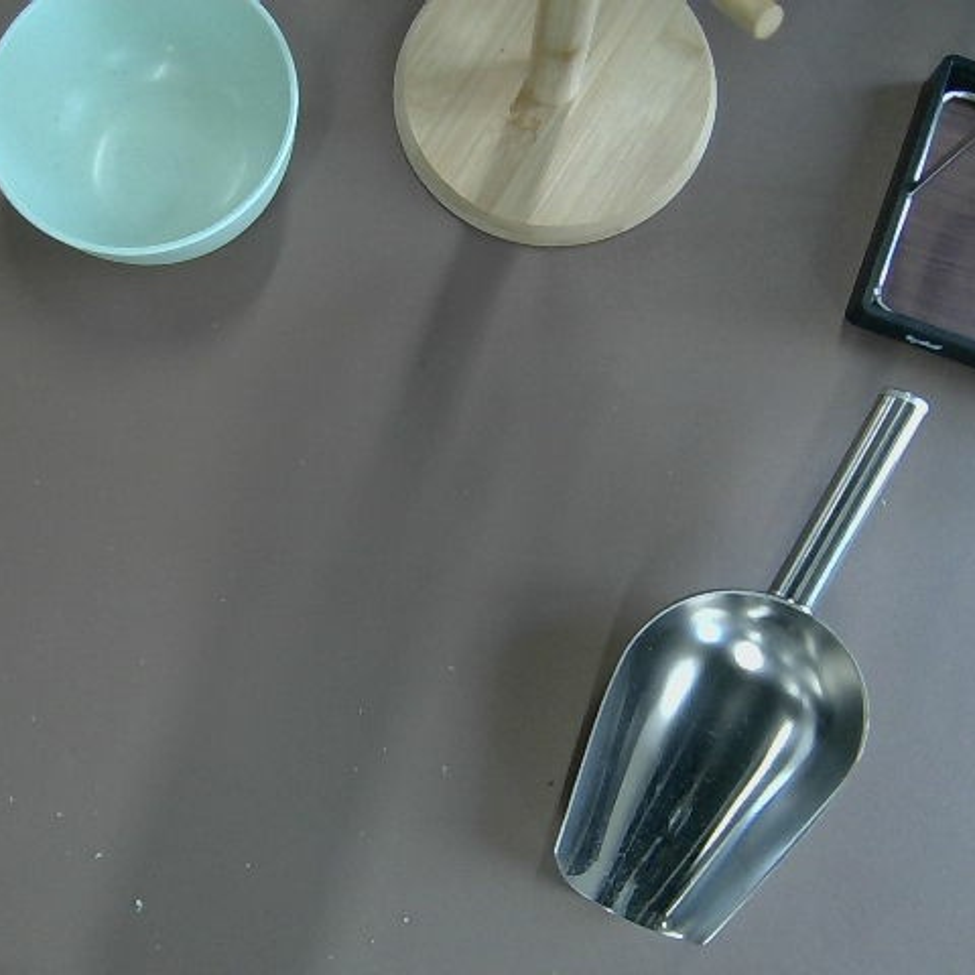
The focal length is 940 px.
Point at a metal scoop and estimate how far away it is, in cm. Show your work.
Location: (728, 732)
Opposite edges: (685, 600), (866, 727)
Span in pixels = √((866 - 685)² + (727 - 600)²) = 221 px
Real span ≈ 8.2 cm
Distance from the camera = focal length × real span / span in pixels = 940 × 8.2 / 221 = 34.9 cm
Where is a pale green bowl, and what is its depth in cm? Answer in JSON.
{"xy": [137, 122], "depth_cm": 43.6}
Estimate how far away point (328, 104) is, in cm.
44.9
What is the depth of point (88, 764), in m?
0.407
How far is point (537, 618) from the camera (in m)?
0.410
